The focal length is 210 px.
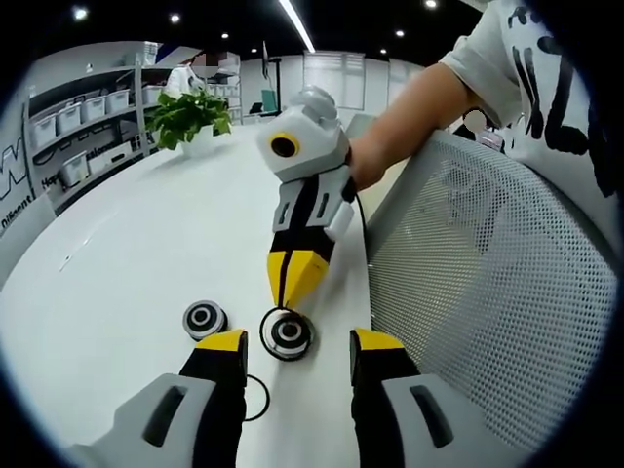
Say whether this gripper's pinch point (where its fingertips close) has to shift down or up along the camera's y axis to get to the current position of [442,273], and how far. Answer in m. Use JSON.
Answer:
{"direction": "up", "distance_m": 0.023}

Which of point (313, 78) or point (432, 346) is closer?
point (432, 346)

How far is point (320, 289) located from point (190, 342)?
0.15 metres

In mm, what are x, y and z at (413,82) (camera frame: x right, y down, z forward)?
(150, -214, 197)

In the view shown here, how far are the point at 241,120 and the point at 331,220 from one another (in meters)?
4.88

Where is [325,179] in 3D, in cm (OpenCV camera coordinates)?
(1.8, -5.2, 18.5)

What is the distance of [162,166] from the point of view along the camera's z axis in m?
0.67

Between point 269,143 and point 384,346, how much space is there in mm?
174

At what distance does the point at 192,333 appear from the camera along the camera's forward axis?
14.7 cm

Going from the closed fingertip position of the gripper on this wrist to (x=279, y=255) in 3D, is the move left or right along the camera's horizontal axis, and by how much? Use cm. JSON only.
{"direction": "left", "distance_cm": 2.6}

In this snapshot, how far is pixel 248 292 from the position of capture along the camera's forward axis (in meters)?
0.21

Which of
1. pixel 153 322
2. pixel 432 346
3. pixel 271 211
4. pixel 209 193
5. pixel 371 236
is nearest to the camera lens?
pixel 432 346

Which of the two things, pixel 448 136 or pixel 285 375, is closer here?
pixel 285 375

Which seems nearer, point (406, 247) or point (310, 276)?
point (310, 276)

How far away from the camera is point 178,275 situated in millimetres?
224

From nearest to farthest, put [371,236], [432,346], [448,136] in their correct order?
[432,346], [448,136], [371,236]

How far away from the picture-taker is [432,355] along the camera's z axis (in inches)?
5.30

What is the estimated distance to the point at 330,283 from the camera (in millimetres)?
228

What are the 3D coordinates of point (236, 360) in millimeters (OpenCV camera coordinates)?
(-31, 54, 76)

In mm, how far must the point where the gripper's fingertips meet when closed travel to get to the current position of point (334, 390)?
69

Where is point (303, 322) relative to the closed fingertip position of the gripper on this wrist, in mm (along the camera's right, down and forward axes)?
(-5, 14, 50)

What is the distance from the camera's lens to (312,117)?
16.0 cm

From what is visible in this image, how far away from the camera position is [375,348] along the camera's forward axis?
82 mm

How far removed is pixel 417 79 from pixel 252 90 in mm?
5421

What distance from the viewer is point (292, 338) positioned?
15.3 cm

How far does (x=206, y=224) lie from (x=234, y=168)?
0.999 ft

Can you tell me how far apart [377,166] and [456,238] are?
0.411 feet
